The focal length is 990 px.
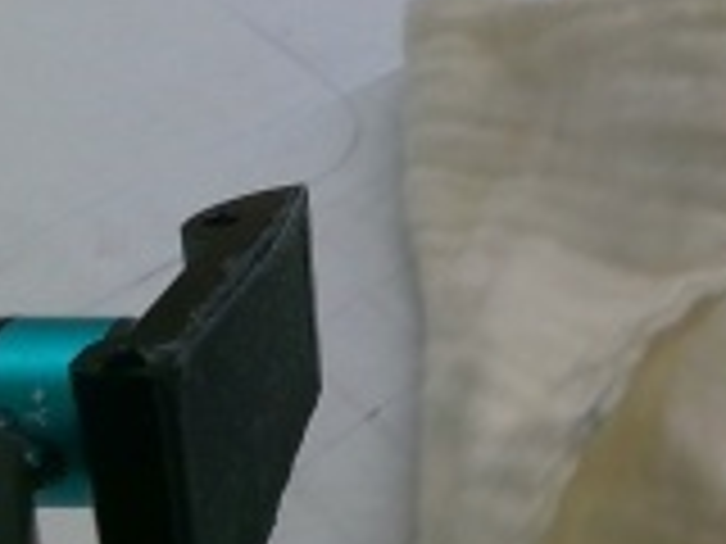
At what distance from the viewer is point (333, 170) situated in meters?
0.24

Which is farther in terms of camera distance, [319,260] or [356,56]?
[356,56]

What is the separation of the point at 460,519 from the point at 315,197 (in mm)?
103

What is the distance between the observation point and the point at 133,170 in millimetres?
235

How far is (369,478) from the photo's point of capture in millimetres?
180

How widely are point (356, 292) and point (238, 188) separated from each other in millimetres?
41

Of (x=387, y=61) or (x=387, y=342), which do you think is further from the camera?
(x=387, y=61)

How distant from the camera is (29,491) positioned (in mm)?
67

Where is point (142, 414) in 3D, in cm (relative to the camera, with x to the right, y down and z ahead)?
(-1.5, 1.0, 7.0)

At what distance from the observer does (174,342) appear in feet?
0.24

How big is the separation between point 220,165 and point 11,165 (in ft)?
0.15

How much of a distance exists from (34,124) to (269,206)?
0.17 meters

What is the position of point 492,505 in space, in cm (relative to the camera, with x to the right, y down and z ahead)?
(1.9, 3.3, 14.2)

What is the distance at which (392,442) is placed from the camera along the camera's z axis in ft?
0.61

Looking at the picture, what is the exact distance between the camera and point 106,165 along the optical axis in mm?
236

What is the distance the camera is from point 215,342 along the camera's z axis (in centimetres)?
7.7

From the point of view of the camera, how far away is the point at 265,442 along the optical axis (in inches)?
3.44

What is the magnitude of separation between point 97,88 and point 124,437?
199 mm

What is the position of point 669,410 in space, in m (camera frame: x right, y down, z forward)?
(0.044, 0.020, 0.138)
